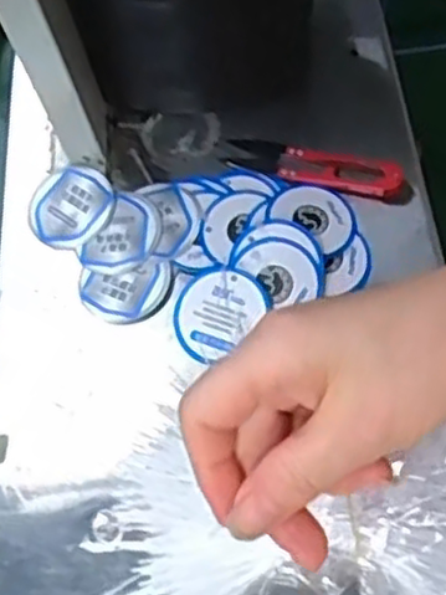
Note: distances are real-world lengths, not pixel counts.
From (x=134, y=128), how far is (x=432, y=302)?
265 mm

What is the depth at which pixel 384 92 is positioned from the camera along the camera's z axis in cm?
49.9

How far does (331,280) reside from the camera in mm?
432

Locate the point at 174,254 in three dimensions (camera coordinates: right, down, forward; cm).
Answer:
(-2.6, -2.4, 44.9)

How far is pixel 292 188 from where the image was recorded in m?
0.456

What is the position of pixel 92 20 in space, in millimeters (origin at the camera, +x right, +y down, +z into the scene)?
(-71, -148, 432)

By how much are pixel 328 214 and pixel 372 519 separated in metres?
0.165

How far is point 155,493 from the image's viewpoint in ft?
1.306

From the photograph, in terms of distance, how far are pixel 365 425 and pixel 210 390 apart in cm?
5.4

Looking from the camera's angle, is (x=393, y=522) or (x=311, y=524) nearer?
(x=311, y=524)

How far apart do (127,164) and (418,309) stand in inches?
9.78

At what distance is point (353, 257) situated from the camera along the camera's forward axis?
1.433 ft

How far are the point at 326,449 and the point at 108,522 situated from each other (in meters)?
0.160

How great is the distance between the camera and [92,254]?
0.457m

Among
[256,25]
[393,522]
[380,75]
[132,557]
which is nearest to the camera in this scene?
[393,522]

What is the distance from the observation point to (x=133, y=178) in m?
0.472

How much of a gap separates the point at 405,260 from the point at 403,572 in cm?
15.6

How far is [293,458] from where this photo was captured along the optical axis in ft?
0.932

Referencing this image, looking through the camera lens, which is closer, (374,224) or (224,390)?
(224,390)

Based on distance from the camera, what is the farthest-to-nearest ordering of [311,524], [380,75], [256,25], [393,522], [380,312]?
[380,75] → [256,25] → [393,522] → [311,524] → [380,312]

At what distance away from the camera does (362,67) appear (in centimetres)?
50.0

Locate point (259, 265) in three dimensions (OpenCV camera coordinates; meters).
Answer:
(0.019, -0.017, 0.432)

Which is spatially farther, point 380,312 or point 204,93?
point 204,93
